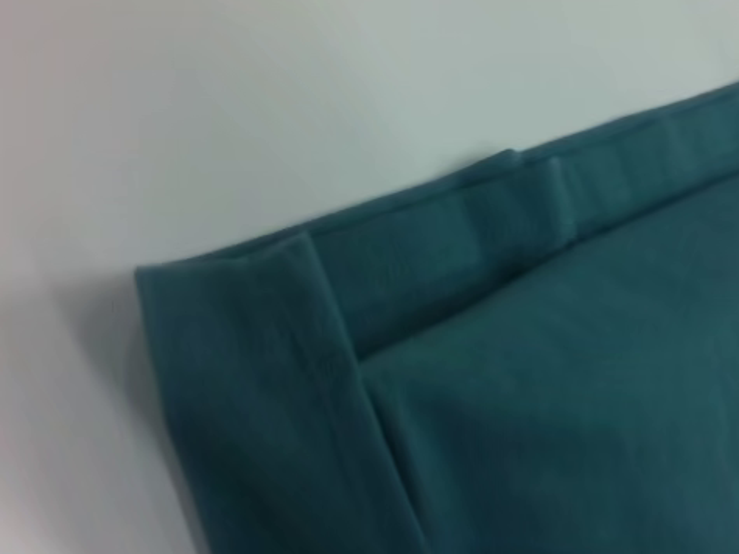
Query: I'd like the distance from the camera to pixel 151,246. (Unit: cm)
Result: about 21.3 cm
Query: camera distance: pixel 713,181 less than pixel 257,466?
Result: no
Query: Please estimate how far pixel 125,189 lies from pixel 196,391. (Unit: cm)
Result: about 5.0 cm
